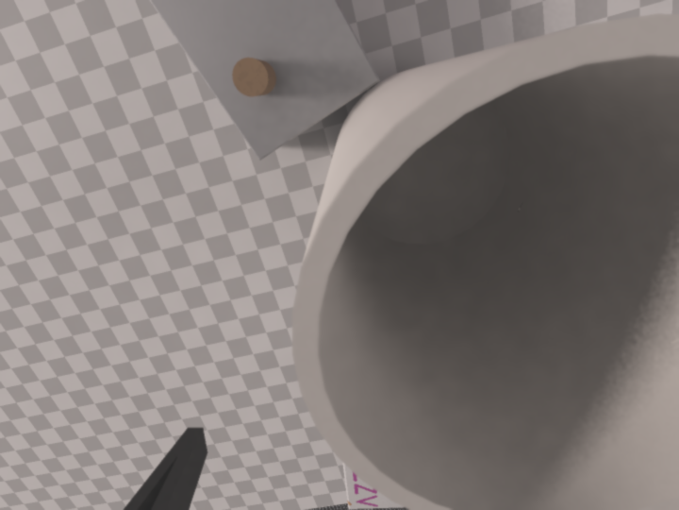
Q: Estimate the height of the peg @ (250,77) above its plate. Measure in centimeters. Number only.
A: 1
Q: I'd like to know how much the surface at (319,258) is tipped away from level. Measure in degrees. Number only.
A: 0
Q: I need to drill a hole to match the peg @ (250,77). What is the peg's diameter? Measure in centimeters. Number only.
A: 1
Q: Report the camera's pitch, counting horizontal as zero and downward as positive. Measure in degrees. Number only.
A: 67
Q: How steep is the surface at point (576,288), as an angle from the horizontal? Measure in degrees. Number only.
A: 90
